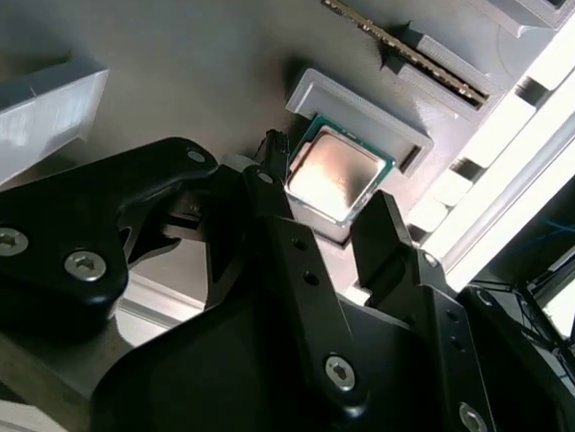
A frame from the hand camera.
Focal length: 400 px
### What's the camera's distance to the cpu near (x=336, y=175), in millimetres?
About 158 mm.

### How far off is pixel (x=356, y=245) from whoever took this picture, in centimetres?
About 15.3 cm.

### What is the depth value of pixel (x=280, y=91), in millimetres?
About 156 mm.

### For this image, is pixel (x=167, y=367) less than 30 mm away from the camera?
No.

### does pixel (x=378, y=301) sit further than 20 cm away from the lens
No.

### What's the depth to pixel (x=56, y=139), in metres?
About 0.147 m.

